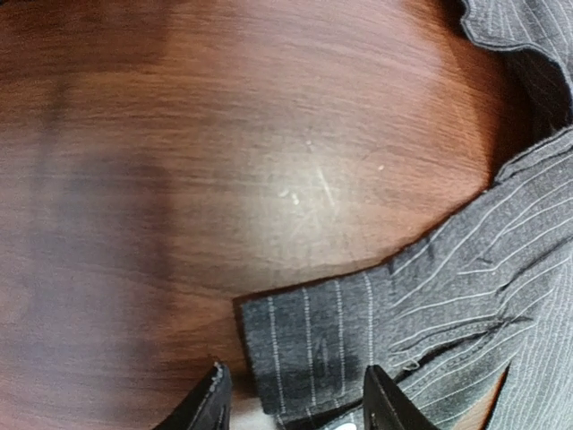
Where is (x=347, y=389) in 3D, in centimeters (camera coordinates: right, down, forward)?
(2.0, 6.1, 9.9)

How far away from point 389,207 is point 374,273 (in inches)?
0.99

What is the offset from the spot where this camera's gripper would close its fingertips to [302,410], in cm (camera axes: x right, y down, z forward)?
(0.2, 1.7, 0.5)

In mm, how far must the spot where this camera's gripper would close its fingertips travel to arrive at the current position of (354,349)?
23

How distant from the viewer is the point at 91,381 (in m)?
0.082

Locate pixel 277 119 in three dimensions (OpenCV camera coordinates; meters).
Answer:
(-0.006, -0.035, 0.096)

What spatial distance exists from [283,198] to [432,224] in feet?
0.206

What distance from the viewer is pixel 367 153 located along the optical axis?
0.105m

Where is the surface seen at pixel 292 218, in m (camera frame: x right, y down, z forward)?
(-0.001, -0.002, 0.099)

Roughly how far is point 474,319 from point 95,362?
154 mm

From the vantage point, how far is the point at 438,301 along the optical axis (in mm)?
108

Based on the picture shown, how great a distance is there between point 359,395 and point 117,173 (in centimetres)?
11.8

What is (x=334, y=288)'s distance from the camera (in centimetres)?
9.9

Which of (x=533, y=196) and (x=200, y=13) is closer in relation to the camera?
(x=200, y=13)

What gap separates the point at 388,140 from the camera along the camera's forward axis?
0.107 meters

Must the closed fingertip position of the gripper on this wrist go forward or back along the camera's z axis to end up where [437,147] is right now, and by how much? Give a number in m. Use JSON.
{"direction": "forward", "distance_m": 0.020}

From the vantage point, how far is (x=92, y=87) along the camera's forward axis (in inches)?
3.10

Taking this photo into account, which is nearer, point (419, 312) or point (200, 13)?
point (200, 13)

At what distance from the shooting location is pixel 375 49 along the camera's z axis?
104 millimetres

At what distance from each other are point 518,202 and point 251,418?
15.2 centimetres

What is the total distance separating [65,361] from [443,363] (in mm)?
151

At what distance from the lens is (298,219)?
9.9 centimetres

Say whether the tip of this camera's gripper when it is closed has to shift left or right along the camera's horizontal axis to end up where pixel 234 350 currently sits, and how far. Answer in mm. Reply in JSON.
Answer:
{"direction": "left", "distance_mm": 22}

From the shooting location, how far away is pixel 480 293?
0.113 metres

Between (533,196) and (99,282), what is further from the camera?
(533,196)
